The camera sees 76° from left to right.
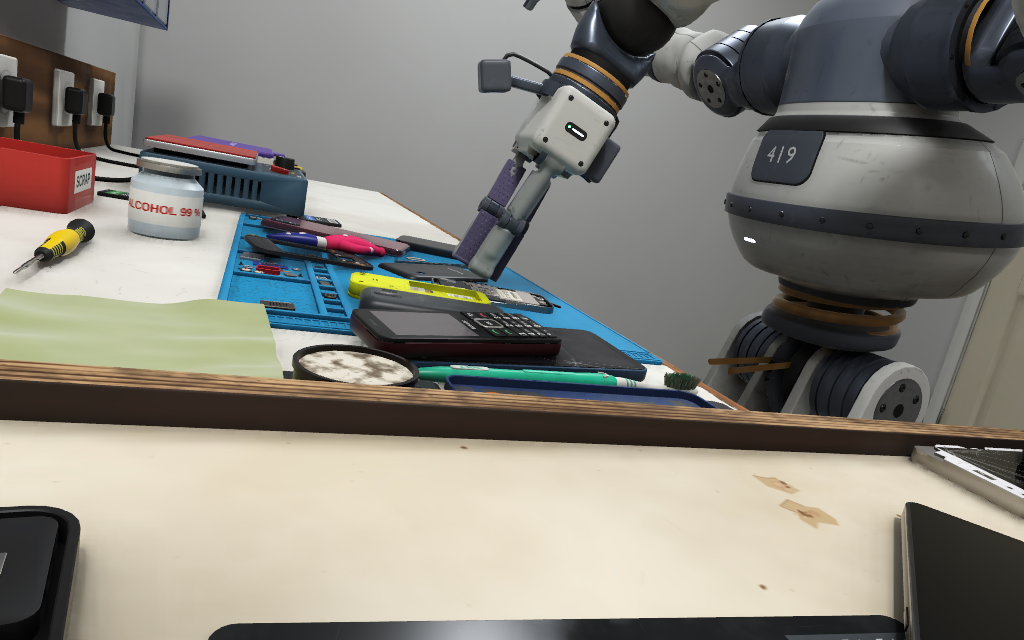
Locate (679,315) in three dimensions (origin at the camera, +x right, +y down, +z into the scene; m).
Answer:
(0.689, -0.019, 2.702)

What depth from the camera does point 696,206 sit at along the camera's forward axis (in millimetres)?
2588

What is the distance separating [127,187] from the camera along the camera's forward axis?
81.9cm

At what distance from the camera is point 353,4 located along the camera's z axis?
198.3cm

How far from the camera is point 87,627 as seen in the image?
0.12 meters

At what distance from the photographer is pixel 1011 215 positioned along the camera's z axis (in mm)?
646

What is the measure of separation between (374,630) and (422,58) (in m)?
2.17

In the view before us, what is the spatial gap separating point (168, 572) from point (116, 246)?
0.43 metres

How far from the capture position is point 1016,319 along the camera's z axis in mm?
2516

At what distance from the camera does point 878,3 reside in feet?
2.17

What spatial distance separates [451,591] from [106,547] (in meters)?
0.08

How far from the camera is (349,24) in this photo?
1994 mm

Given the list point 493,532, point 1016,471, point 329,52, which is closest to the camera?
point 493,532

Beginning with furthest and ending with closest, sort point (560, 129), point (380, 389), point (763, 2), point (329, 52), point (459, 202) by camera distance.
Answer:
point (763, 2) > point (459, 202) > point (329, 52) > point (560, 129) > point (380, 389)

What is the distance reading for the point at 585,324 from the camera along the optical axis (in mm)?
547

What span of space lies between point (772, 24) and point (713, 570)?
0.82 meters

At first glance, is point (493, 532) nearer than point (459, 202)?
Yes

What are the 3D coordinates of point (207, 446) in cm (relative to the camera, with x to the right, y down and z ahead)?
(-9.1, 3.8, 19.6)

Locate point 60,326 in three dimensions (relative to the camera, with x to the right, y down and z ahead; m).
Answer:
(-0.210, 0.003, 0.306)

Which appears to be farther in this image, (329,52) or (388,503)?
(329,52)

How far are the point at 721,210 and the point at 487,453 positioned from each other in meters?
2.59

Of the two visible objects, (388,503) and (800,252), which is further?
(800,252)

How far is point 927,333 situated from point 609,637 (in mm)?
3205
